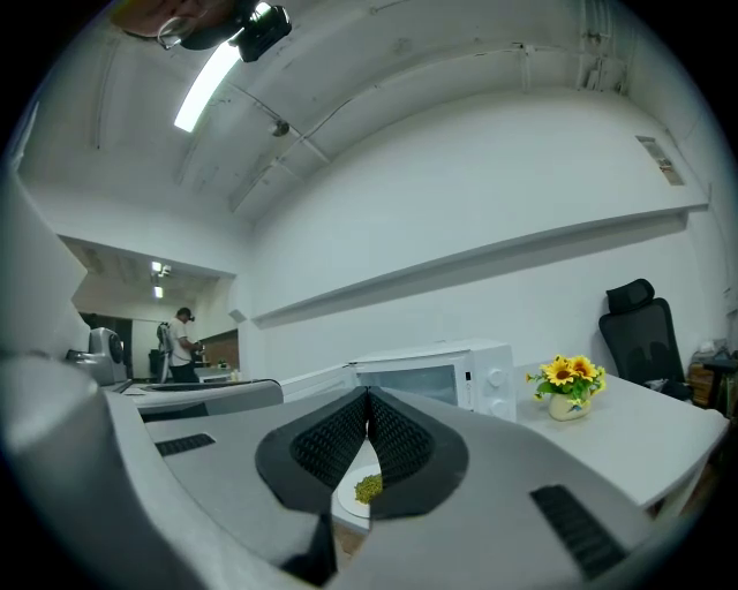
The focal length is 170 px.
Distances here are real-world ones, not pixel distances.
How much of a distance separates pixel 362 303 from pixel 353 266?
1.014 ft

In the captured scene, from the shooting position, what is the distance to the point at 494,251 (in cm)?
96.4

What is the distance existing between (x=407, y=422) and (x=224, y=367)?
3326mm

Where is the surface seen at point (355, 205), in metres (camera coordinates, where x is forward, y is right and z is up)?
(1.393, -0.115, 0.800)

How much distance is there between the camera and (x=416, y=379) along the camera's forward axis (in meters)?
0.67

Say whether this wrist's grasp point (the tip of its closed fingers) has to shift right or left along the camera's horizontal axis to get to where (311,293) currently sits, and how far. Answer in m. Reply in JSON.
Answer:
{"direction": "left", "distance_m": 0.504}

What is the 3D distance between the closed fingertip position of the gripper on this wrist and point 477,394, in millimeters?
389

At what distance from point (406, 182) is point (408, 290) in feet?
2.74

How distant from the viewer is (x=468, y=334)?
39.29 inches

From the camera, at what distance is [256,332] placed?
2146 millimetres

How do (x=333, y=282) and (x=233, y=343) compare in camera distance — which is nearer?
(x=333, y=282)

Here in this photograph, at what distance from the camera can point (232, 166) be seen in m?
1.60

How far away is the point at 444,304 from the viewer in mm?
1100

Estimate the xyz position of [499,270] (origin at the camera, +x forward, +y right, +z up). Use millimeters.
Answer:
(940, 821, 178)

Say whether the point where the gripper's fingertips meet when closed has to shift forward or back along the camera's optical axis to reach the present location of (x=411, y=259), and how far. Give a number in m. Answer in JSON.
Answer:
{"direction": "forward", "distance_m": 0.986}

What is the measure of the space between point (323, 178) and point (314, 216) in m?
0.51

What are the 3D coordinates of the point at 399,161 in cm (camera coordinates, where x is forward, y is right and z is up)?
(123.3, 25.5, 114.8)

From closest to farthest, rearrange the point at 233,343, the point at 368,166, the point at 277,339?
the point at 368,166 → the point at 277,339 → the point at 233,343

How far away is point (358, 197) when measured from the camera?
139.5 cm

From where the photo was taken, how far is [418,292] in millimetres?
1199

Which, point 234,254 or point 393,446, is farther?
point 234,254

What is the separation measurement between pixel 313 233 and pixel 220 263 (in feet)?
4.84

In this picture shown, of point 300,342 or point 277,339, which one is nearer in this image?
point 300,342

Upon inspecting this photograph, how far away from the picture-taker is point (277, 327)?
6.504ft

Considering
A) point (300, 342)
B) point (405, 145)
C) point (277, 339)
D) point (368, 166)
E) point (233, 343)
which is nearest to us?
point (405, 145)

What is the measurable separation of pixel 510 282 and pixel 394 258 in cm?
75.8

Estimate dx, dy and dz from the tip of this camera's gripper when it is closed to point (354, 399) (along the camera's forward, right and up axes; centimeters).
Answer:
(-1.5, -0.1, -0.4)
